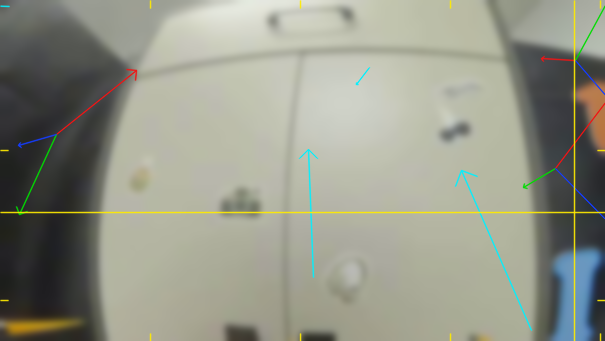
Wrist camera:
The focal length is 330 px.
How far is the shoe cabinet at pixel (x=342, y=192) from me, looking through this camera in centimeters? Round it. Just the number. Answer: 26
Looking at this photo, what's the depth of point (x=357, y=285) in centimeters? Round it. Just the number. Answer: 23
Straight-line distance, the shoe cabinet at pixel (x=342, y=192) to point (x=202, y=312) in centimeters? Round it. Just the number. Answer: 17
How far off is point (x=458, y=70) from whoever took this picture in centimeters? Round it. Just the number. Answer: 28
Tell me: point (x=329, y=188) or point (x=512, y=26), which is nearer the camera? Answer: point (x=329, y=188)
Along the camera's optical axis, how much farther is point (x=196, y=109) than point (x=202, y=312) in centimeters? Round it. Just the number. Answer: 7
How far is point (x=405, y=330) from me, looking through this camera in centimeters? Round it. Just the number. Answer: 21
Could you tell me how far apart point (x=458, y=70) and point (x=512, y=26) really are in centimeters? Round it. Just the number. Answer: 172
